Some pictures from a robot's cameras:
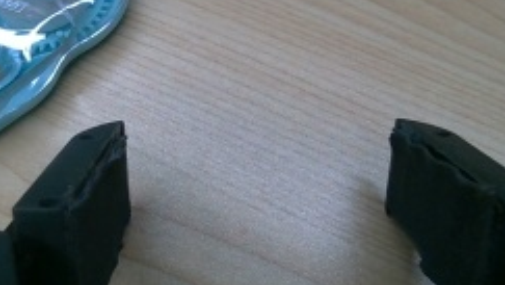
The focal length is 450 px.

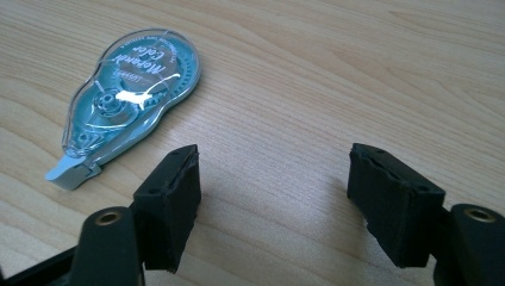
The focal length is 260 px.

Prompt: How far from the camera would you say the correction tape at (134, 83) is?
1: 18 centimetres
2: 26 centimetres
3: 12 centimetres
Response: 3: 12 centimetres

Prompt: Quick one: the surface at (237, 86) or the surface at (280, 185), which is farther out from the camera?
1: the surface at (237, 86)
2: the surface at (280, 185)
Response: 1: the surface at (237, 86)

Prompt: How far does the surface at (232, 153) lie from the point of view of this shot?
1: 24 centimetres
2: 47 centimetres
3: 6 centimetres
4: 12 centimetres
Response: 4: 12 centimetres

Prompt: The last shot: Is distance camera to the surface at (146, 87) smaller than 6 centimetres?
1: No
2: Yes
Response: 1: No

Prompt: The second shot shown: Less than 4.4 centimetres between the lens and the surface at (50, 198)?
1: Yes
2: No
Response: 2: No

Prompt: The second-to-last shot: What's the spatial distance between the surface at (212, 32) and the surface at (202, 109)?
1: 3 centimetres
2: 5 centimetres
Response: 1: 3 centimetres

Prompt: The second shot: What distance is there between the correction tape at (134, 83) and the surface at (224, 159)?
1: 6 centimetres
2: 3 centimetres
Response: 1: 6 centimetres

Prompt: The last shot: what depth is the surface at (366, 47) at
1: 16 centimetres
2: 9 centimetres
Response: 1: 16 centimetres

